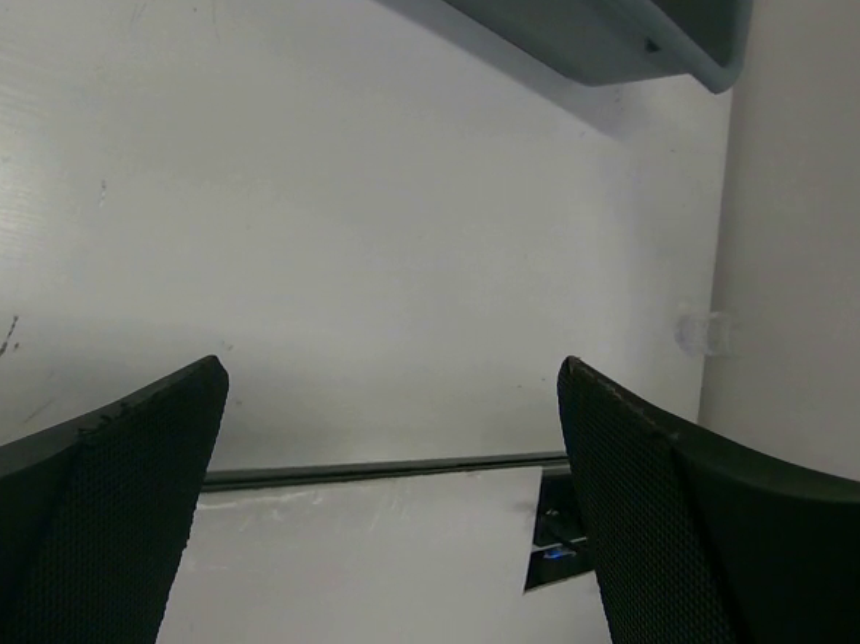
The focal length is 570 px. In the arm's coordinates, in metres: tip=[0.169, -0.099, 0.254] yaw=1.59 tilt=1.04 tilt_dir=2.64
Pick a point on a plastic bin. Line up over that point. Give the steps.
Plastic bin: at (610, 13)
Spot straight below the gripper: (134, 315)
Offset right in the picture ≈ 0.296 m
Offset up in the picture ≈ 0.219 m
Picture right, in the arm's axes = (cos(yaw), sin(yaw)) = (cos(1.59), sin(1.59)) = (-0.019, 1.000)
Picture up, in the arm's axes = (-sin(yaw), cos(yaw)) = (-1.000, -0.019)
Move = offset right × picture right + offset up × picture up = 0.296 × (-0.019, 1.000) + 0.219 × (-1.000, -0.019) = (-0.225, 0.292) m
Goal = tip + move = (0.169, -0.099) + (-0.225, 0.292) = (-0.056, 0.193) m
Length of the move = √((-0.225)² + 0.292²) = 0.369 m
Lined up before moving (within 0.02 m)? 0.369 ≥ 0.02, so no
